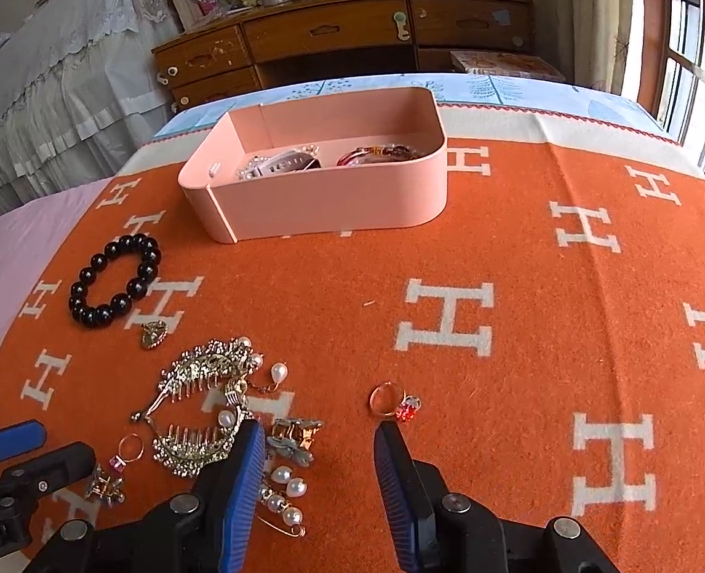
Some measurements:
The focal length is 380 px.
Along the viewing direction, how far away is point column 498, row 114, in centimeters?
The camera is 32.4 cm from point column 498, row 114.
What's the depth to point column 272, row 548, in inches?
Its depth is about 4.8 in.
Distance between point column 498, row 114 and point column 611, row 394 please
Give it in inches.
About 11.2 in, straight-line.
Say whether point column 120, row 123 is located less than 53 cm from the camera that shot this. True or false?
False
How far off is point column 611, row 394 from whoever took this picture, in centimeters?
Looks like 14.1 cm.
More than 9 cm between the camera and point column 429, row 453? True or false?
True
